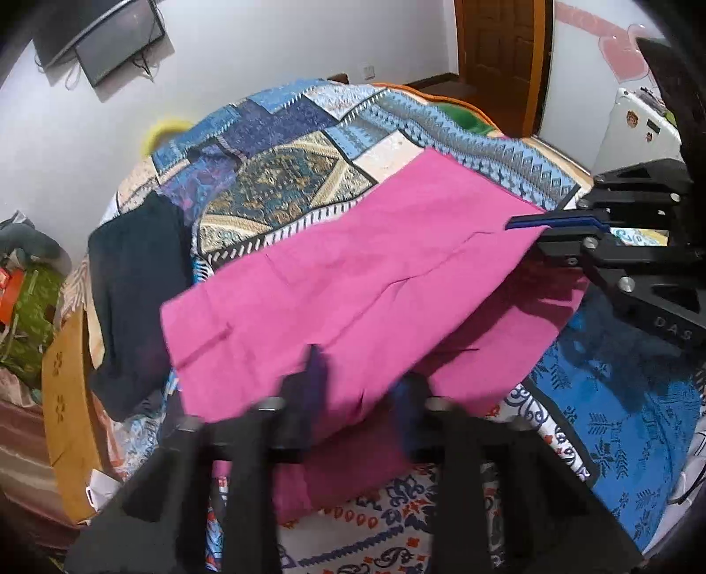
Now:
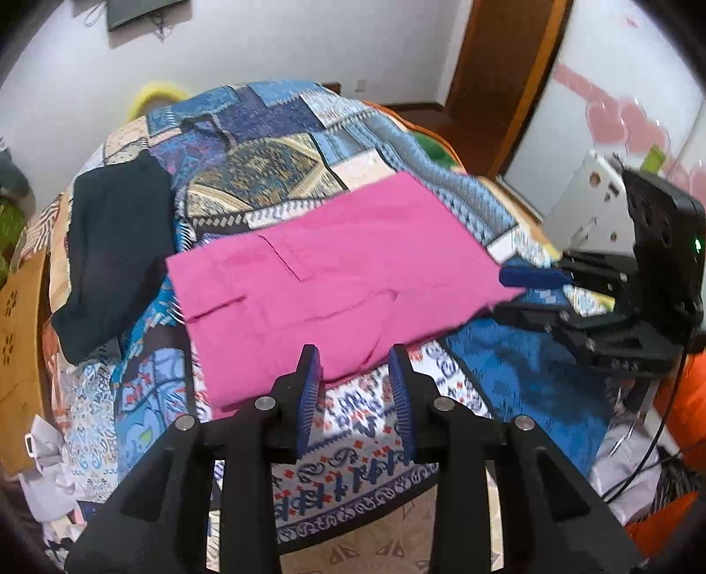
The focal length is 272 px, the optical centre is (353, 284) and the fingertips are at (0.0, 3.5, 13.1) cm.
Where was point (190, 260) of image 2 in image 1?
[184, 303]
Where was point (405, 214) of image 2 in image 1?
[444, 198]
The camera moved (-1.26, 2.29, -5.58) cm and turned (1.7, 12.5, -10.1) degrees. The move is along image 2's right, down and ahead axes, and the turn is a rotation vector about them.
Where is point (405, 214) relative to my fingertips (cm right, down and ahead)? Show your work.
Same point in image 1: (444, 198)
Lens distortion: too large to triangulate
Depth ≈ 32.8 cm
Right of the camera ≈ 6.5 cm
Down from the camera ≈ -8.7 cm
Offset = (right, down, depth) - fingertips = (6.5, -8.7, 32.8) - (0.0, 3.5, 13.1) = (6.5, -12.2, 19.7) cm
Between the fingers? no
